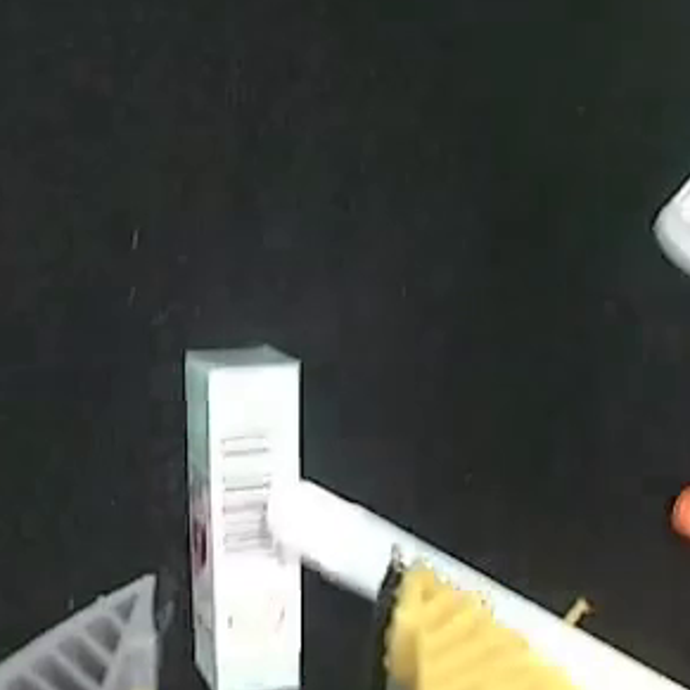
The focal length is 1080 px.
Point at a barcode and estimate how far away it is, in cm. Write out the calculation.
Location: (245, 461)
Edges: (245, 435), (245, 553)
Apparent size = 553 - 435 = 118 px
True size ≈ 2.1 cm
Distance = focal length * true size / apparent size = 1080 * 2.1 / 118 = 19.2 cm
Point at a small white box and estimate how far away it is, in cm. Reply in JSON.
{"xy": [240, 390], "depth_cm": 18.0}
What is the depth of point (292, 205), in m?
0.195
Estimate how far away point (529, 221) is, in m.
0.212
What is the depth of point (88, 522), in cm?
19.4
